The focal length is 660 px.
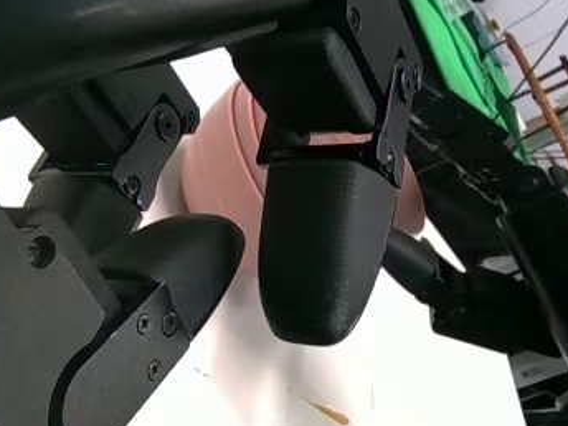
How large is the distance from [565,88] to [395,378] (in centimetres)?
112.3

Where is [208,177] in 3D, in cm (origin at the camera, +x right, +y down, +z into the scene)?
(-3.8, -1.8, 33.6)

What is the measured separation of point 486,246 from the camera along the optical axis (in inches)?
48.89

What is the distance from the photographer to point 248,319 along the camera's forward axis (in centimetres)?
36.2

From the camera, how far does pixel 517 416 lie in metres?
0.734

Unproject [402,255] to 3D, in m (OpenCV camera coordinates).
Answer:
(0.052, 0.018, 0.288)

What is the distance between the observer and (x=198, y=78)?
446 mm

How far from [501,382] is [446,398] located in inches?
8.13

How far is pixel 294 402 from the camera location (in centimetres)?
36.3

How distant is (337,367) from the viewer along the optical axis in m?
0.425

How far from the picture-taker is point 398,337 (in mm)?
541

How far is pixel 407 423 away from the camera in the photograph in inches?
18.72

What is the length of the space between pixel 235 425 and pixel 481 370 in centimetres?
46.2

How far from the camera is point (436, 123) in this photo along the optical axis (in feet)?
0.980

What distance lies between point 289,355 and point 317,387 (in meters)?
0.029

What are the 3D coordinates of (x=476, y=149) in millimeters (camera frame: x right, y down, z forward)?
(87, -29, 289)
